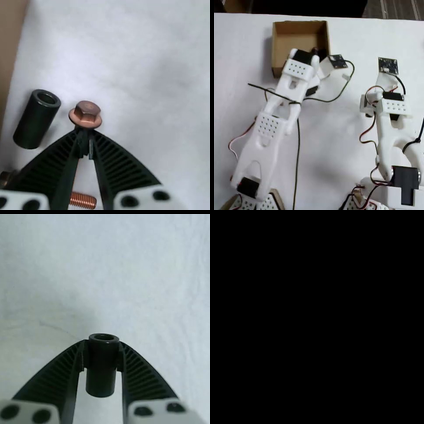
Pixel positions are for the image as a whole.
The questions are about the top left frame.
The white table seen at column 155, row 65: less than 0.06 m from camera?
no

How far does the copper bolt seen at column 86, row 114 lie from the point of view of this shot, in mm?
around 114 mm

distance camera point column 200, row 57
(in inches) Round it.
around 4 in

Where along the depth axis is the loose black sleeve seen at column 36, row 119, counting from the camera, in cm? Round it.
around 11 cm

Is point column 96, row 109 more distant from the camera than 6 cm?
yes

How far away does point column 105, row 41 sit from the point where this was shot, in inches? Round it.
around 4 in

